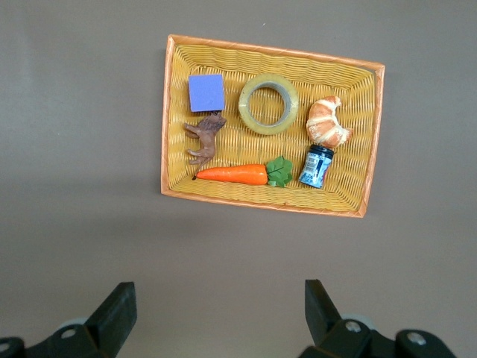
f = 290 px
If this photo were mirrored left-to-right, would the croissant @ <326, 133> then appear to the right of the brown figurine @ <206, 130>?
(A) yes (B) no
B
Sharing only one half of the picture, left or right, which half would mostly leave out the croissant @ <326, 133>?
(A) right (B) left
B
